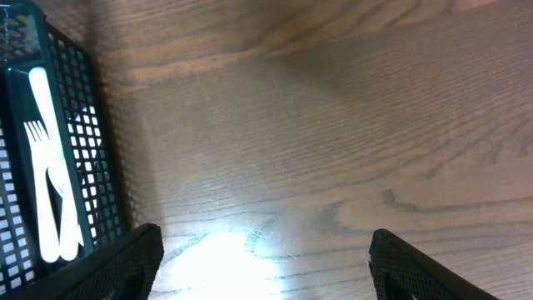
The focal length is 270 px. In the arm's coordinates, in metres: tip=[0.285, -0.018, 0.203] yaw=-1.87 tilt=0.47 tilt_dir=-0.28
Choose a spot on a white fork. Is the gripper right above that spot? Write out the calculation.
White fork: pixel (37, 137)
Going straight down, the gripper lands at: (266, 187)
Error right in the image ≈ -0.257 m
Error up in the image ≈ 0.055 m
Image right, in the arm's axes = (cos(yaw), sin(yaw)) = (cos(-1.87), sin(-1.87)) = (-0.295, -0.956)
Image up, in the arm's axes = (-sin(yaw), cos(yaw)) = (0.956, -0.295)
Move = error right × image right + error up × image up = -0.257 × (-0.295, -0.956) + 0.055 × (0.956, -0.295) = (0.128, 0.229) m
Target = tip + move = (0.285, -0.018) + (0.128, 0.229) = (0.413, 0.211) m
Distance to move = √(0.128² + 0.229²) = 0.262 m
Lined up (within 0.02 m)? 0.262 ≥ 0.02, so no
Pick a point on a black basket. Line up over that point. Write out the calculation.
Black basket: pixel (95, 196)
Going straight down, the gripper lands at: (266, 187)
Error right in the image ≈ -0.164 m
Error up in the image ≈ -0.005 m
Image right, in the arm's axes = (cos(yaw), sin(yaw)) = (cos(-1.87), sin(-1.87)) = (-0.295, -0.956)
Image up, in the arm's axes = (-sin(yaw), cos(yaw)) = (0.956, -0.295)
Move = error right × image right + error up × image up = -0.164 × (-0.295, -0.956) + (-0.005) × (0.956, -0.295) = (0.044, 0.158) m
Target = tip + move = (0.285, -0.018) + (0.044, 0.158) = (0.329, 0.140) m
Distance to move = √(0.044² + 0.158²) = 0.164 m
Lined up before moving (within 0.02 m)? 0.164 ≥ 0.02, so no
